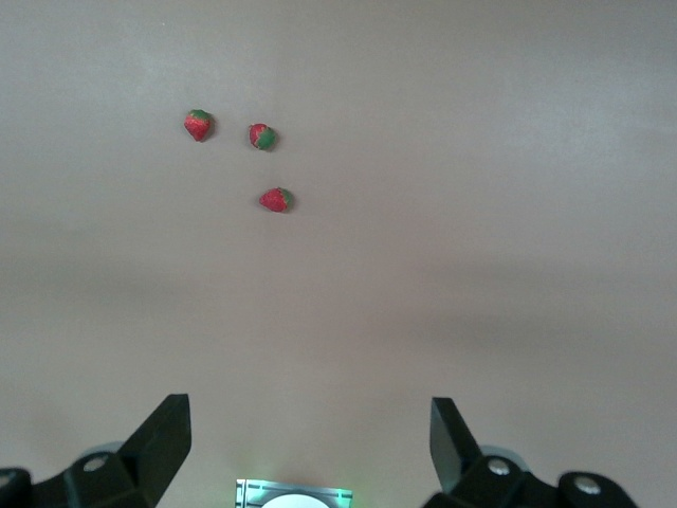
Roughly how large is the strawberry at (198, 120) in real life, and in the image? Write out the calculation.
Real size ≈ 3.4 cm
Opposite edges: (192, 135), (203, 111)
Size in pixels = sqrt((203 - 192)^2 + (135 - 111)^2) = 26 px
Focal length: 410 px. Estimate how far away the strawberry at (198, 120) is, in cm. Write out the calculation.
Depth = focal length * real size / size in pixels = 410 * 3.4 / 26 = 53.6 cm
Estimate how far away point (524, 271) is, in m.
0.589
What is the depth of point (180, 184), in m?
0.561
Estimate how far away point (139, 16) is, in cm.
50.9
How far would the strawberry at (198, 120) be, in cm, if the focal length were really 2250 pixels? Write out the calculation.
Depth = focal length * real size / size in pixels = 2250 * 3.4 / 26 = 294.2 cm
